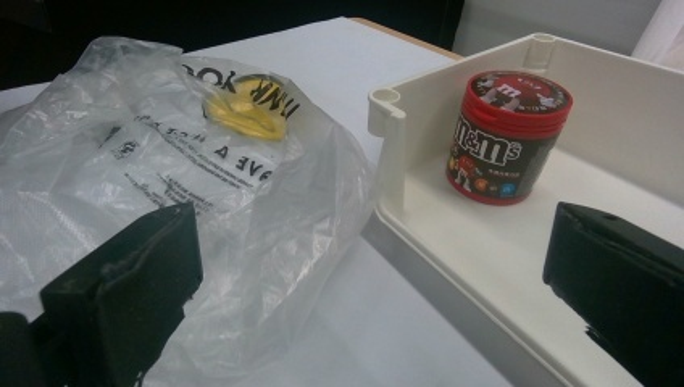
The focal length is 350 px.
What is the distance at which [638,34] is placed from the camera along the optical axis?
1228 millimetres

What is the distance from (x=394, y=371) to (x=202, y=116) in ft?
0.932

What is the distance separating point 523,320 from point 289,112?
203mm

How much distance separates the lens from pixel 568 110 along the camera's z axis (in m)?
0.208

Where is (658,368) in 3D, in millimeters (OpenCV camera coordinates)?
(56, 31, 61)

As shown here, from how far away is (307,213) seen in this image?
7.00 inches

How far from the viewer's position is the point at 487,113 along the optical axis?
0.701 feet

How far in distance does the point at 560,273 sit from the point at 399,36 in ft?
1.701

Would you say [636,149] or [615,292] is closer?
[615,292]

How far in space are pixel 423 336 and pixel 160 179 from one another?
220 millimetres

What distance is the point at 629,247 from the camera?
2.65 inches

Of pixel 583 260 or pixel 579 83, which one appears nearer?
pixel 583 260

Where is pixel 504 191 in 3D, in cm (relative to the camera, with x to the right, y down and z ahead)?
(11.2, -0.1, 24.0)

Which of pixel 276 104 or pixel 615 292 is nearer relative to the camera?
pixel 615 292

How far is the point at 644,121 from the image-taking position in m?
0.255

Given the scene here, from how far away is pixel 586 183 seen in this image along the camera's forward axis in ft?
0.890

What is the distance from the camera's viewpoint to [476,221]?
241mm

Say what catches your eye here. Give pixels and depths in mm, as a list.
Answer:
- red-lidded dark candy tub (505, 137): 214 mm
